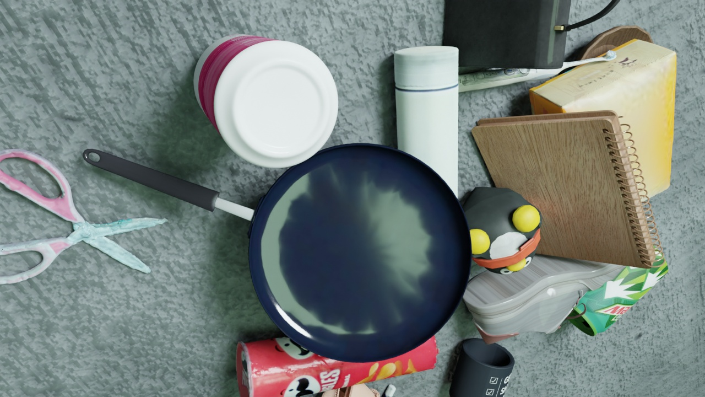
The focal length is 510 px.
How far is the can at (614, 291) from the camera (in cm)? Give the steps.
Endpoints: (577, 327), (662, 253)
Physical size ≈ 16.3 cm
Size in the image = sqrt((662 - 577)^2 + (327 - 253)^2) = 113 px
Distance from the camera = focal length * physical size / size in the image = 510 * 16.3 / 113 = 73.6 cm
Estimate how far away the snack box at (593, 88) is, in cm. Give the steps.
Endpoints: (648, 42), (648, 197)
Physical size ≈ 18.6 cm
Size in the image = 197 - 42 = 155 px
Distance from the camera = focal length * physical size / size in the image = 510 * 18.6 / 155 = 61.2 cm
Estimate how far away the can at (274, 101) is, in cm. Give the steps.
Endpoints: (196, 100), (338, 100)
Physical size ≈ 11.5 cm
Size in the image = 338 - 196 = 142 px
Distance from the camera = focal length * physical size / size in the image = 510 * 11.5 / 142 = 41.3 cm
